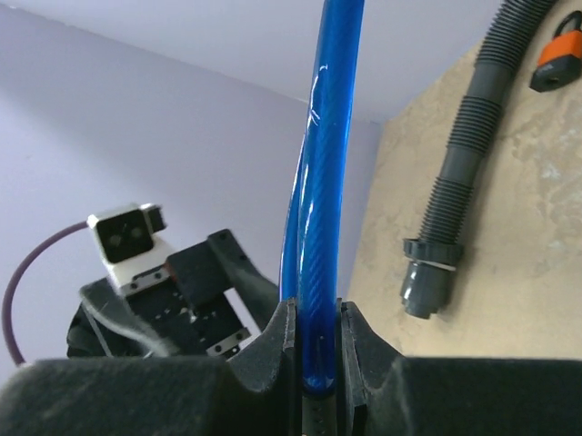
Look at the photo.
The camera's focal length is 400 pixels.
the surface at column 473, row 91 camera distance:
435 mm
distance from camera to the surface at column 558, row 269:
304 mm
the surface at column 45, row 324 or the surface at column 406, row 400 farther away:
the surface at column 45, row 324
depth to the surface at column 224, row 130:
887 mm
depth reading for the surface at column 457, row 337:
417 mm
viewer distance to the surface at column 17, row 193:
830 mm
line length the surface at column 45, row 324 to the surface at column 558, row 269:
890 mm
